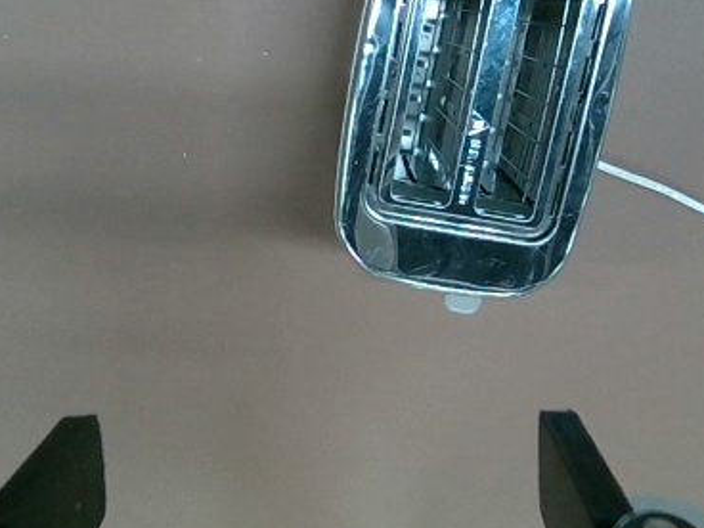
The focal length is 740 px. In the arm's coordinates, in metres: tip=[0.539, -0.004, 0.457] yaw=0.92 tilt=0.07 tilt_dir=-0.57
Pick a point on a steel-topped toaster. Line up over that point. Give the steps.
Steel-topped toaster: pixel (492, 134)
Where the gripper would land: (344, 166)
Offset right in the image ≈ 0.089 m
Offset up in the image ≈ 0.018 m
Image right, in the arm's axes = (cos(yaw), sin(yaw)) = (cos(0.92), sin(0.92)) = (0.606, 0.796)
Image up, in the arm's axes = (-sin(yaw), cos(yaw)) = (-0.796, 0.606)
Move = offset right × image right + offset up × image up = 0.089 × (0.606, 0.796) + 0.018 × (-0.796, 0.606) = (0.040, 0.082) m
Target = tip + move = (0.539, -0.004) + (0.040, 0.082) = (0.579, 0.078) m
Length of the move = √(0.040² + 0.082²) = 0.091 m
Lined up already (within 0.02 m)? 0.091 ≥ 0.02, so no
